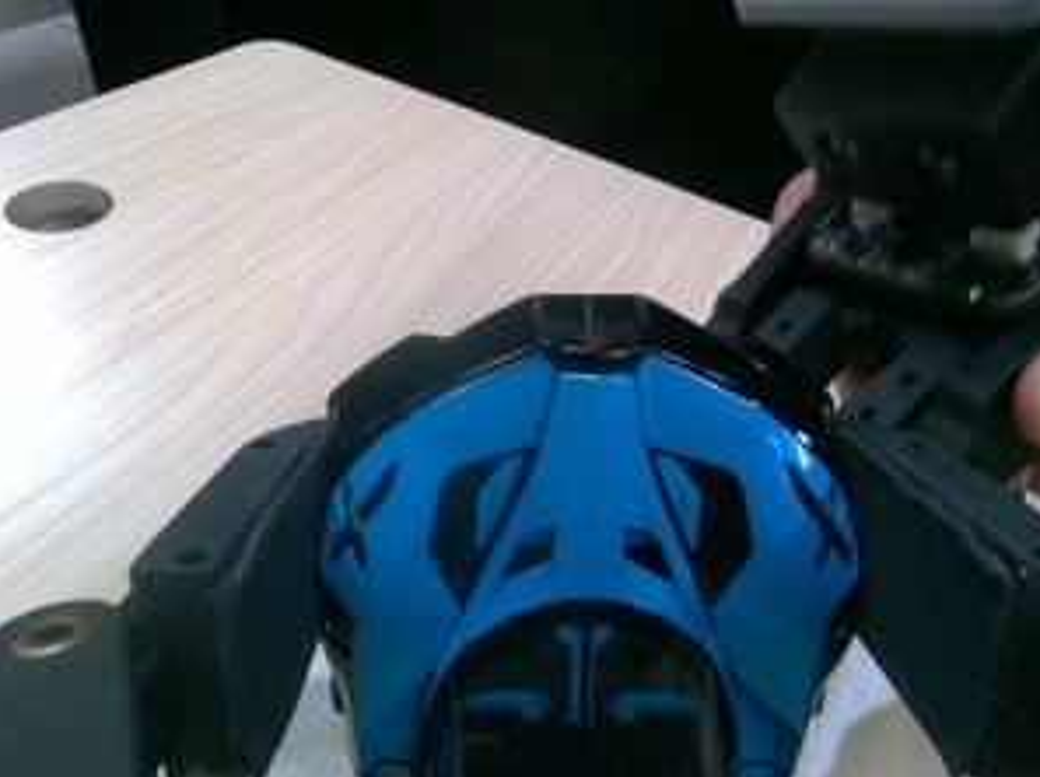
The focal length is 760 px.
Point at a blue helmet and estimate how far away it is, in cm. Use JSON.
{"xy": [586, 558], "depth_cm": 8.0}
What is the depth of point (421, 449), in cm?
8.2
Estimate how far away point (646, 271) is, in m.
0.416
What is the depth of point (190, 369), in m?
0.316
